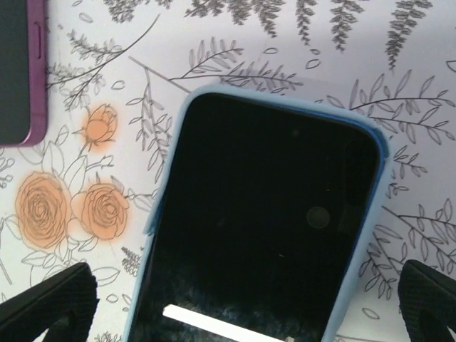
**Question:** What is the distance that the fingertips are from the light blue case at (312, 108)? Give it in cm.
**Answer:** Close to 6.0 centimeters.

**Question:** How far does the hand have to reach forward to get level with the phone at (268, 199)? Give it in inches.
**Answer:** 0.7 inches ahead.

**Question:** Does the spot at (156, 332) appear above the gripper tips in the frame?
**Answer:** No.

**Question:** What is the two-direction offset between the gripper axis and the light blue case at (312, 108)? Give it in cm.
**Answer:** The gripper should go 2.0 centimeters right and 4.7 centimeters up.

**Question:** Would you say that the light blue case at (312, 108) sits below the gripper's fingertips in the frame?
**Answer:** No.

